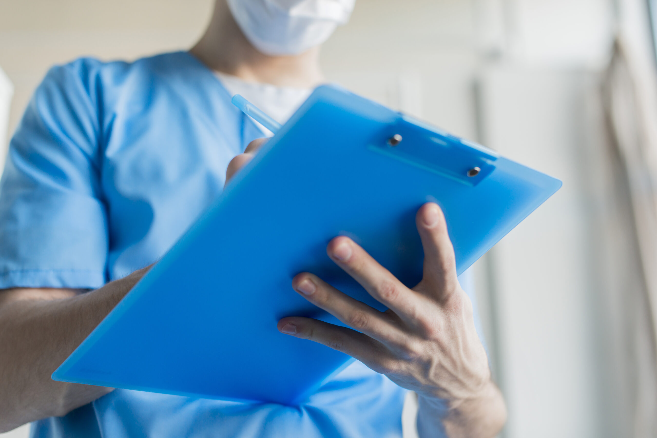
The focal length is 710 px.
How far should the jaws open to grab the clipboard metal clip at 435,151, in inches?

1.4

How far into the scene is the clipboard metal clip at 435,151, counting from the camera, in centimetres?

61.5

